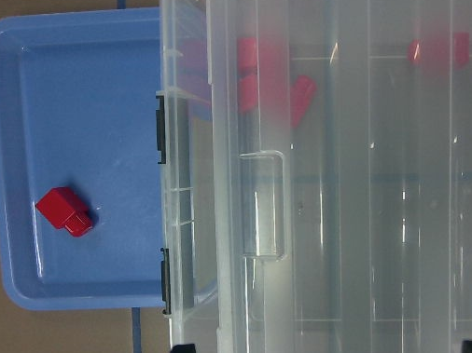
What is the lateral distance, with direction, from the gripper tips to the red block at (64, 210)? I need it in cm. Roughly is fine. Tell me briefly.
About 27 cm to the left.
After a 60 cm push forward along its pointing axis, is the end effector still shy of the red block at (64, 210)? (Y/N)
N
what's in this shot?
A blue tray holding a red block sits partly under a clear plastic container or lid, with more red pieces visible through the clear plastic.
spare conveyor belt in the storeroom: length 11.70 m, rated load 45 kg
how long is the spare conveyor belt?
11.70 m
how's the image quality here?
A bit dim and soft, with glare on the plastic
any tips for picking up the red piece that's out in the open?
Come straight down from above and grip it across its flat sides, keeping clear of the plastic edge next to the tray.
